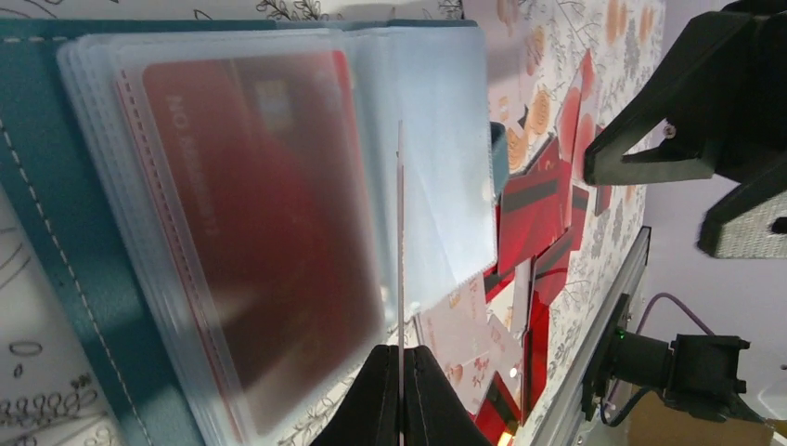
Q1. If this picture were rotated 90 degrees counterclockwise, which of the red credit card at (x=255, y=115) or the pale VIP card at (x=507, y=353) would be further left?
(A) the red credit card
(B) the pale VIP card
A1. (A)

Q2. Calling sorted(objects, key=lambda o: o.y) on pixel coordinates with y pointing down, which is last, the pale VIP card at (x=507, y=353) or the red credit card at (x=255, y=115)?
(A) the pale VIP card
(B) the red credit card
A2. (A)

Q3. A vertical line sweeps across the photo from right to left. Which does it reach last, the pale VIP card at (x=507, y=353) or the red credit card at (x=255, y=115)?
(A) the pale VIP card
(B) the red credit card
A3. (B)

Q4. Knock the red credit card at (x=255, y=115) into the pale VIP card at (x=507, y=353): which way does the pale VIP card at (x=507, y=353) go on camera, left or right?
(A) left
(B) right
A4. (B)

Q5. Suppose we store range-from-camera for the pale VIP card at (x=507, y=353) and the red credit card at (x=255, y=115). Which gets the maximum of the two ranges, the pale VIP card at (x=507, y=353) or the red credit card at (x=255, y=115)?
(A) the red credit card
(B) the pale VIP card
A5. (B)

